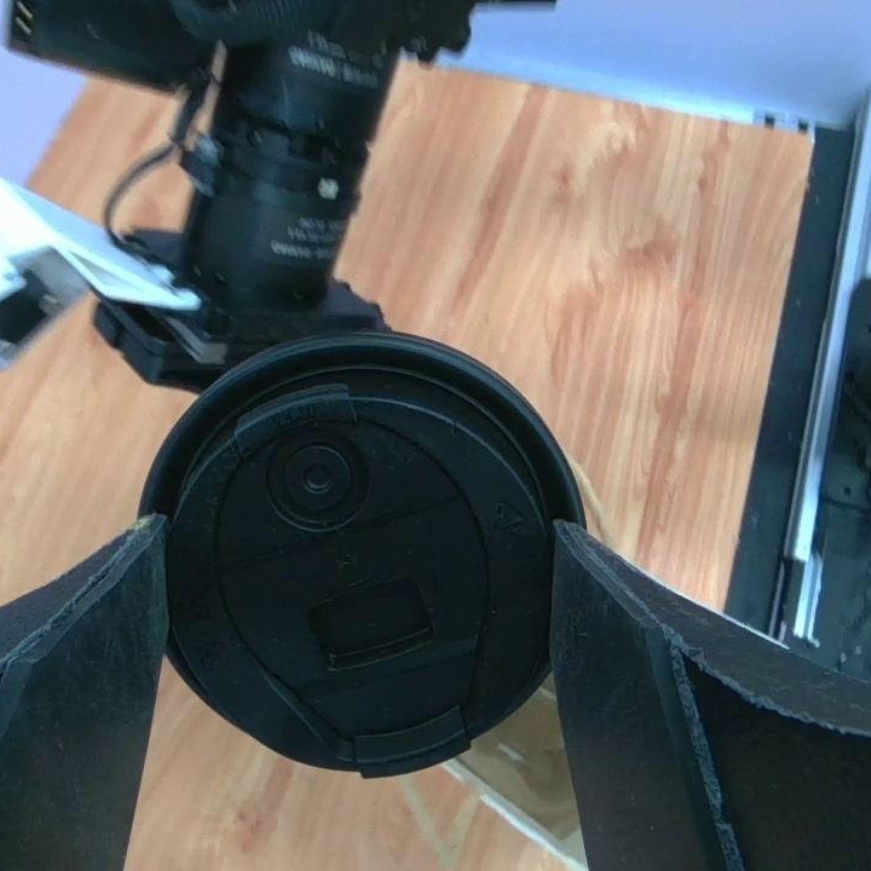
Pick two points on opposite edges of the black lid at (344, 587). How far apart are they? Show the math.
Physical span ≈ 8.1 cm
Edges: (306, 763), (401, 334)
Apparent span = √((401 - 306)² + (763 - 334)²) = 439 px
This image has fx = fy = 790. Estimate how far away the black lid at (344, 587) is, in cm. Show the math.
Depth = focal length × physical span / apparent span = 790 × 8.1 / 439 = 14.6 cm
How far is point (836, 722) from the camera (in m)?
0.06
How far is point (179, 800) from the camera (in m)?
0.55
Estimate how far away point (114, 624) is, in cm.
10.9
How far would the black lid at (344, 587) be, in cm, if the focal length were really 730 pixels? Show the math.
Depth = focal length × physical span / apparent span = 730 × 8.1 / 439 = 13.5 cm
